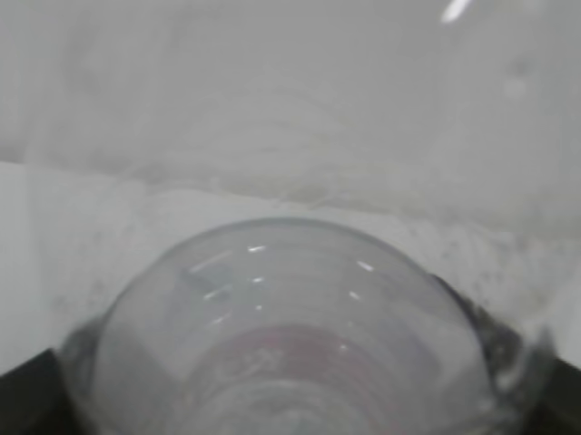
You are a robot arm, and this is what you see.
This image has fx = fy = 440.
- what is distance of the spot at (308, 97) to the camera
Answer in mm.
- Estimated at 281 mm.
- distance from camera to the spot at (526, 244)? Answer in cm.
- 29 cm or so.
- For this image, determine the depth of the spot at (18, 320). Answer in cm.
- That's 22 cm.
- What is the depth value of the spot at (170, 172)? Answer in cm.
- The spot at (170, 172) sits about 32 cm away.
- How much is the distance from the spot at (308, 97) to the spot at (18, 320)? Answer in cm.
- Straight line: 20 cm.
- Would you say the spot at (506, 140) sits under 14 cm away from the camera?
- No.
